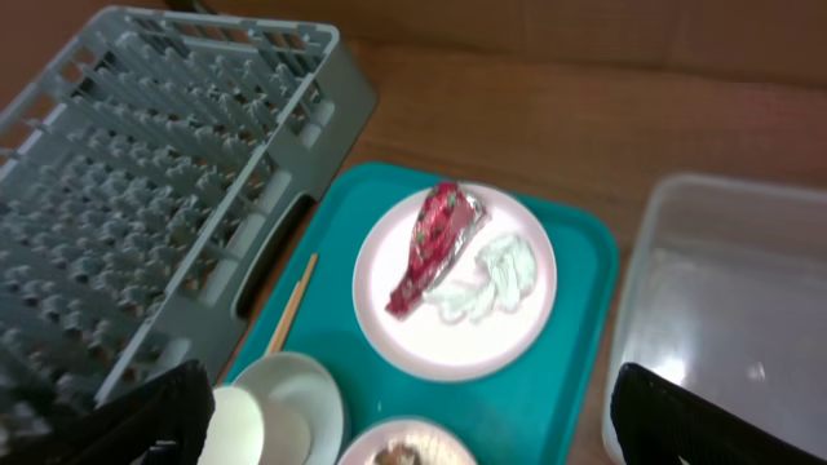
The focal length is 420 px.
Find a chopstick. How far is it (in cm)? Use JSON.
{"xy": [282, 330], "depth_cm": 42.2}
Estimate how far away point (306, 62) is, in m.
0.516
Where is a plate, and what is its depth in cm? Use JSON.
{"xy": [437, 350], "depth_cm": 36.5}
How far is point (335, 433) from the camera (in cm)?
35.7
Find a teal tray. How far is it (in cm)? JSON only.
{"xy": [509, 412], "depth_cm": 33.5}
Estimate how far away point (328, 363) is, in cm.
39.9
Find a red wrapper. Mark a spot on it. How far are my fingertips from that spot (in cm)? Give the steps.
Where the fingertips would meet: at (409, 384), depth ≈ 9.5 cm
Red wrapper: at (452, 213), depth ≈ 39.0 cm
Forward = object depth - fingertip depth = 39.0 - 9.5 = 29.5 cm
Right of the fingertips ≈ 4.0 cm
Down from the fingertips ≈ -5.1 cm
Distance = √(forward² + right² + down²) = √(29.5² + 4.0² + (-5.1)²) = 30.2 cm
